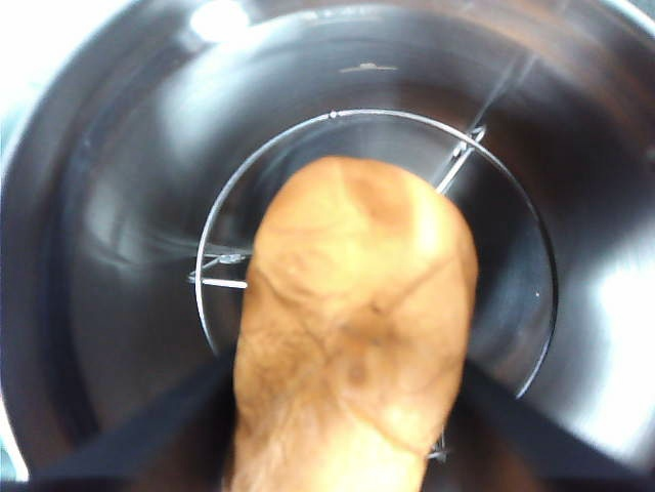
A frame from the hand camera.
Prompt: Compute the distance between the fingertips and the orange-brown potato.
Response: approx 3.6 centimeters

